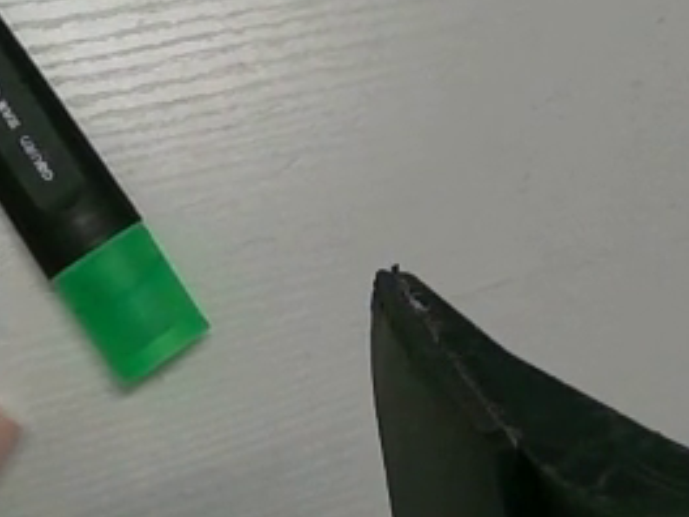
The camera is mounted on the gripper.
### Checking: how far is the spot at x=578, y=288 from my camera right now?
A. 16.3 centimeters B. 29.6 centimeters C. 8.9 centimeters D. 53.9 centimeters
B

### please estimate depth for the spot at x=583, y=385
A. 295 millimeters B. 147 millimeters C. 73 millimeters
A

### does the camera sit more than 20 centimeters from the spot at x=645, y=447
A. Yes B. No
B

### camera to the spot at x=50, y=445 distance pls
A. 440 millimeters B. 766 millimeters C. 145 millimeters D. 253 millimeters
D

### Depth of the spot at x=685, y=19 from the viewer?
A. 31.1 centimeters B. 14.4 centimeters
A

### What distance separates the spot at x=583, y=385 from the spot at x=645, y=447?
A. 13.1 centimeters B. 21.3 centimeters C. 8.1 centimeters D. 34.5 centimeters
B

